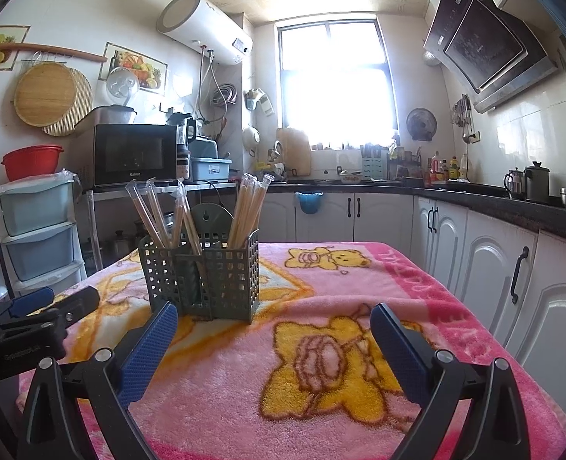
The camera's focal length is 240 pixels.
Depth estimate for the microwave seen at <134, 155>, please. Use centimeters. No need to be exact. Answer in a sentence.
The camera depth at the microwave seen at <134, 155> is 83 cm.

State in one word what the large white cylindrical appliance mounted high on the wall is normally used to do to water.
Heating

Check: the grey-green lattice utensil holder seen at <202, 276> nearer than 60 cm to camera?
yes

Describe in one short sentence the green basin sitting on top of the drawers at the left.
The basin on top of the drawers at the left is red, not green.

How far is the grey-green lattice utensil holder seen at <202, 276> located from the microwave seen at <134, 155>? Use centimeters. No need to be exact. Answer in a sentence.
The distance separating the grey-green lattice utensil holder seen at <202, 276> and the microwave seen at <134, 155> is roughly 82 cm.

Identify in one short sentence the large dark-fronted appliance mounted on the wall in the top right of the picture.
It is a range hood.

